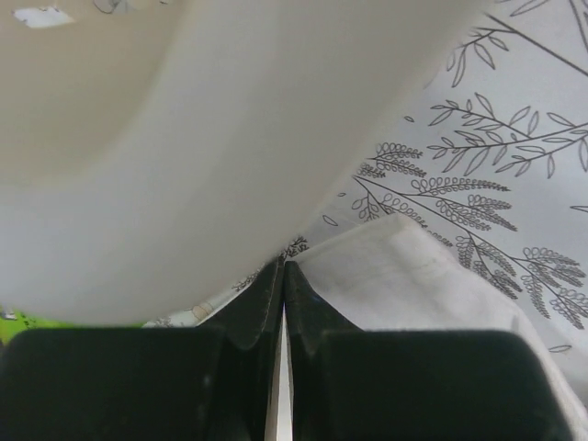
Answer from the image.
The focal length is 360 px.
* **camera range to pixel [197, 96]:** 5 in
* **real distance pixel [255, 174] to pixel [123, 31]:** 3 in
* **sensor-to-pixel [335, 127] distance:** 5 in
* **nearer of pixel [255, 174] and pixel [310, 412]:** pixel [310, 412]
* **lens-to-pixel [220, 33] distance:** 5 in
